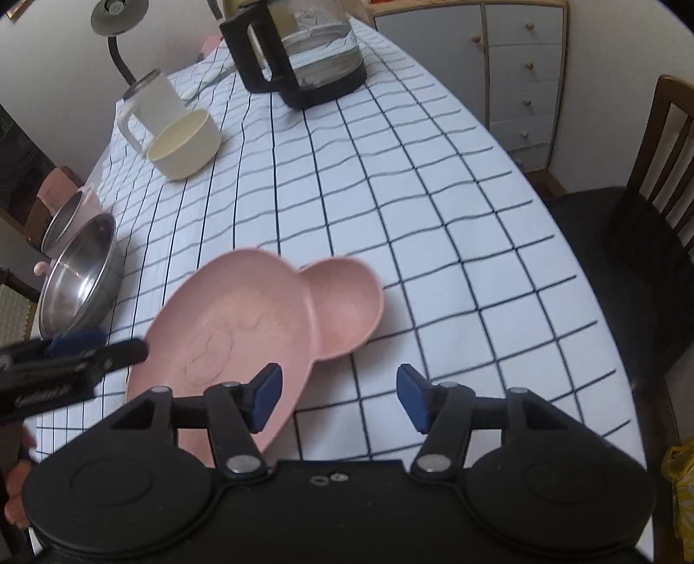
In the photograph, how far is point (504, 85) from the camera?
69.0 centimetres

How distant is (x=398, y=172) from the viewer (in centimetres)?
28.2

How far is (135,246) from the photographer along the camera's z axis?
0.358 metres

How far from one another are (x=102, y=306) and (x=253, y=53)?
337mm

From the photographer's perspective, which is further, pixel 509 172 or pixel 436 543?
pixel 509 172

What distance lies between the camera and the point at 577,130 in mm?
728

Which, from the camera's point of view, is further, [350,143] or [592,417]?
[350,143]

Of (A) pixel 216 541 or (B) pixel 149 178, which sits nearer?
(A) pixel 216 541

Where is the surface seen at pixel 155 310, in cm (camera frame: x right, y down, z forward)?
(-19.1, 1.6, 29.4)

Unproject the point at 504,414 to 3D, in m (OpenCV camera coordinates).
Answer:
(0.046, 0.033, 0.077)

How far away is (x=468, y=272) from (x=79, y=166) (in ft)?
4.699

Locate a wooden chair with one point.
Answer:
[642,224]

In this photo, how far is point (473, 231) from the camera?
9.14 inches

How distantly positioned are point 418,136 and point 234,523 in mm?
340

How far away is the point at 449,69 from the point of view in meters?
0.650

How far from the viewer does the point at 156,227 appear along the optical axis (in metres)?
0.359

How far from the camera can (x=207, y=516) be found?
41mm

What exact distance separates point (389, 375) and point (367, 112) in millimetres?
304
